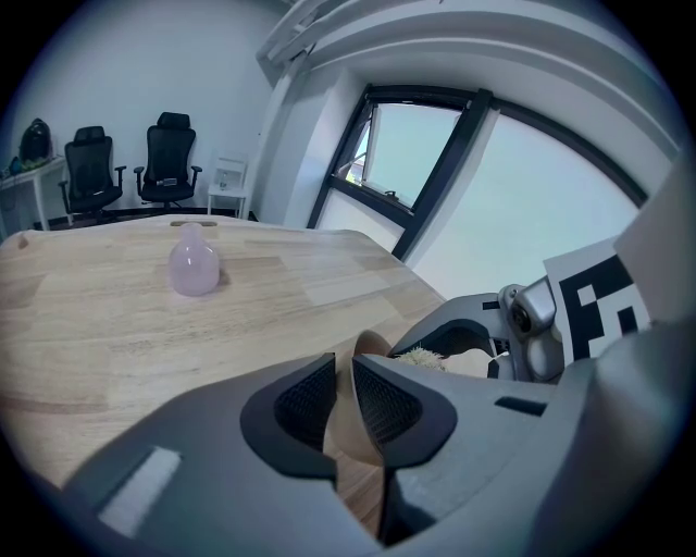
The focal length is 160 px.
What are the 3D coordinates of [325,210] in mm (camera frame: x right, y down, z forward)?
(-200, -611, 1480)

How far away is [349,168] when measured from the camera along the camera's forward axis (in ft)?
4.453

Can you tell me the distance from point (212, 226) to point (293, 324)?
13.22 inches

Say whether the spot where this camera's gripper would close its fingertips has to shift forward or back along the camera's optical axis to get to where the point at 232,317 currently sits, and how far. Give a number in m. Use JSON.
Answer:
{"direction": "forward", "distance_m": 0.083}

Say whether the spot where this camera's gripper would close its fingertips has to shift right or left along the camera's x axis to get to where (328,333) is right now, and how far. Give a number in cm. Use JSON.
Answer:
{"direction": "left", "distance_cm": 3.6}

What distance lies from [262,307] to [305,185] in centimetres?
135.4

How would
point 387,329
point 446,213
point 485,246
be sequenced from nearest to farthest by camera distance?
point 387,329, point 485,246, point 446,213

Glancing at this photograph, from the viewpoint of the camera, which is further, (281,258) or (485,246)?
(485,246)

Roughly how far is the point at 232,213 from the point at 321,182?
1330 millimetres

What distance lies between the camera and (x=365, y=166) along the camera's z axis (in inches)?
53.49

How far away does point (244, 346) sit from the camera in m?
0.171

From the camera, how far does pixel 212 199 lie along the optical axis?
1582 mm

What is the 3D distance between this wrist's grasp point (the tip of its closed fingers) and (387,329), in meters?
0.217

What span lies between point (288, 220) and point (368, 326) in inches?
54.88

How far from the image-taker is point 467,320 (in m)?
0.106

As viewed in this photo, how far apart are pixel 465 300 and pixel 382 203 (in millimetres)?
1038

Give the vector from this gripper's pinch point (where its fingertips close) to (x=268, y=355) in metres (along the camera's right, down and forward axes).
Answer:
(-0.104, 0.044, 0.067)

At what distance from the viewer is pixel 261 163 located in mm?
1547

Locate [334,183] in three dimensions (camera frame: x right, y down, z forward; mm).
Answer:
(-108, -794, 1306)

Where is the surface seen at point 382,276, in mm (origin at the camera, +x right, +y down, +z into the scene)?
(107, 5, 490)

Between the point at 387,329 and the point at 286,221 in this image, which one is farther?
the point at 286,221

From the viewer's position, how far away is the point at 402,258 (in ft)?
3.073

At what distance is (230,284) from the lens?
0.233 meters

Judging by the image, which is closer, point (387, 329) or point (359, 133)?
point (387, 329)

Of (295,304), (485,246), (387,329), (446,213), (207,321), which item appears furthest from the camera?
(446,213)

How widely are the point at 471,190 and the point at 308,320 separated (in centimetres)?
100.0

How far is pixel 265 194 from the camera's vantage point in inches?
67.20
